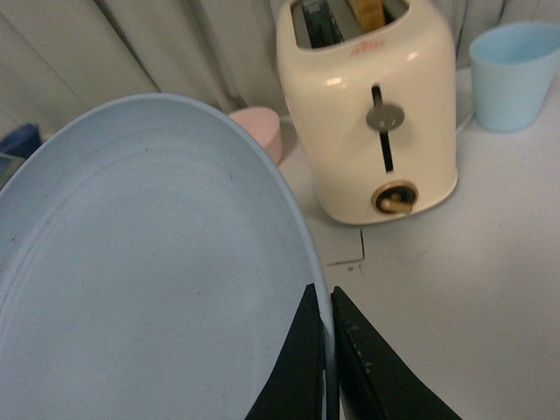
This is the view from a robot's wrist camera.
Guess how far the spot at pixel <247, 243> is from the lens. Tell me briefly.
12.8 cm, roughly.
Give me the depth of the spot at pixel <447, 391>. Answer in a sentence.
The depth is 22.9 cm.
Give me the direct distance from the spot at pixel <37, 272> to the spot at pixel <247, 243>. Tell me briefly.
Straight line: 12.5 cm.
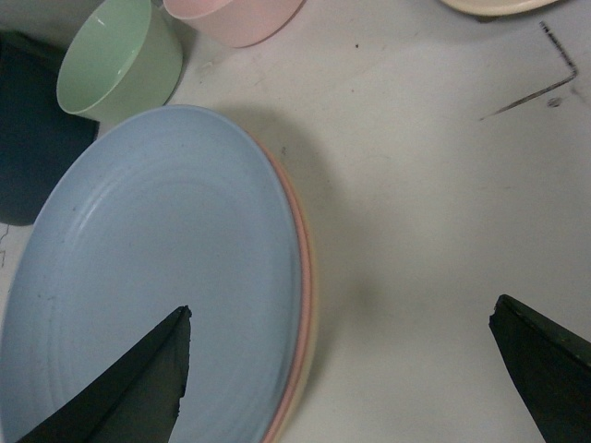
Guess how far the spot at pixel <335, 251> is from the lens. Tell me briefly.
19.2 cm, roughly.
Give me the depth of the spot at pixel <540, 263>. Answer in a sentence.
The depth is 14.7 cm.
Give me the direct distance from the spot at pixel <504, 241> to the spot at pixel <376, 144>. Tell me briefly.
Straight line: 8.0 cm.
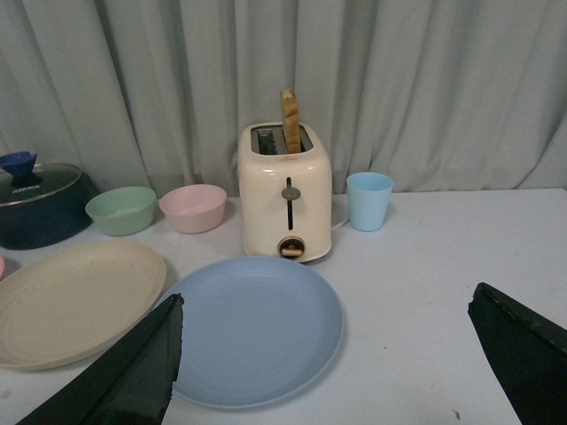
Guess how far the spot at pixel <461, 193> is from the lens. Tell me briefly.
71.4 cm, roughly.
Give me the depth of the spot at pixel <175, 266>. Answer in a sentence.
The depth is 54.1 cm.
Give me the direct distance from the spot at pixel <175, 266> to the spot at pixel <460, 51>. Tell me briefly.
Straight line: 57.5 cm.
